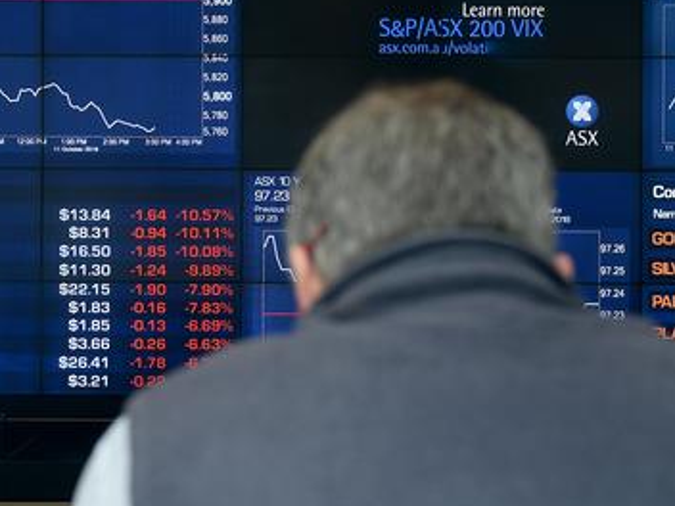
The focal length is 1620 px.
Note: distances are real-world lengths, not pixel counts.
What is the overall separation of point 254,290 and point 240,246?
19cm

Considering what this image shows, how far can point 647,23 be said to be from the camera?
6571 mm

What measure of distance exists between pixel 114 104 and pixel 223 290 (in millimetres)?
866

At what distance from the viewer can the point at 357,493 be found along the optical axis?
1.01 m

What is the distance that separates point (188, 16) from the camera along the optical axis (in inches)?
256

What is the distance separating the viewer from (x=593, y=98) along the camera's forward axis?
656 cm

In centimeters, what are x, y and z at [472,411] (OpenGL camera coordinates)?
(9, -10, -104)

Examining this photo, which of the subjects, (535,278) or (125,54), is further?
(125,54)

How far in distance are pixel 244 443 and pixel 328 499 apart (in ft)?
0.22

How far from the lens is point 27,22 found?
255 inches

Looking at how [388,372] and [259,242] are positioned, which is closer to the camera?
[388,372]

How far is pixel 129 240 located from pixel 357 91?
109 cm

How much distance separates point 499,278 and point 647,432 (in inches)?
5.9

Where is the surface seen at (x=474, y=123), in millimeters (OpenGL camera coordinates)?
(99, 94, -1192)

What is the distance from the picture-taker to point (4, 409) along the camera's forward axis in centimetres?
647

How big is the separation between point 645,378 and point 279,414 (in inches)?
9.5

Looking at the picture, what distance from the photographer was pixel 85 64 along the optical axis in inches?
255

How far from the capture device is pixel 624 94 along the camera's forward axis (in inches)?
258

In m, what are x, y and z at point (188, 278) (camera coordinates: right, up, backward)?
(-0.60, -0.10, -6.50)

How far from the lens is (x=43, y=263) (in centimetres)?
648

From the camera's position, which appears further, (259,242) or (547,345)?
(259,242)
